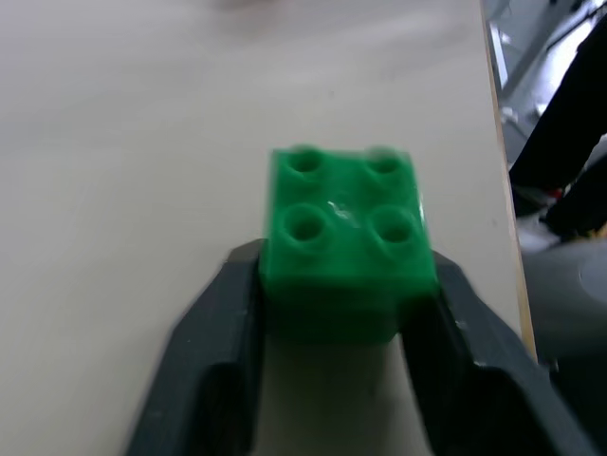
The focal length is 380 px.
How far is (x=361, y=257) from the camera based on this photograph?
0.071 m

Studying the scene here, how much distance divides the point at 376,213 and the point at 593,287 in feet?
1.077

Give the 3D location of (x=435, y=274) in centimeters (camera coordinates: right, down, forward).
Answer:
(2.5, 0.9, 7.2)

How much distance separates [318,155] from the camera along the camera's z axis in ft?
0.273

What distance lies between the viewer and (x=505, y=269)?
106 millimetres

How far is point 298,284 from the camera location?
0.226ft

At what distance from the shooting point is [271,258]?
0.231 feet

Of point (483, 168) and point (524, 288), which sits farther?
point (483, 168)

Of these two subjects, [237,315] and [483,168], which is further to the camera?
[483,168]

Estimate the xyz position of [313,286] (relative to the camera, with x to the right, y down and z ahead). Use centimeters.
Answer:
(0.2, 1.1, 6.9)

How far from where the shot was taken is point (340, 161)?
8.4cm

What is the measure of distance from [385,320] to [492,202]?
7.1 centimetres

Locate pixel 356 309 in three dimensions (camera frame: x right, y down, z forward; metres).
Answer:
(0.011, 0.016, 0.077)

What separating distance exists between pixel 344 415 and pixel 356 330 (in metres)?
0.018

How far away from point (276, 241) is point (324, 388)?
34mm

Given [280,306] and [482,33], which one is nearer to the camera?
[280,306]

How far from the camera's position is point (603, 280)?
0.996ft

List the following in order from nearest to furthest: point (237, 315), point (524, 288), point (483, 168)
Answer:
point (237, 315), point (524, 288), point (483, 168)

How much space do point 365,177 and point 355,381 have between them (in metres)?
0.044

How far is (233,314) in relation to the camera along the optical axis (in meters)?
0.066

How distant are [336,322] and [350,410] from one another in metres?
0.018

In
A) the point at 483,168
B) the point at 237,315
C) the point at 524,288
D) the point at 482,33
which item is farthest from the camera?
the point at 482,33

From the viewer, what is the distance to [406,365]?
0.080 metres
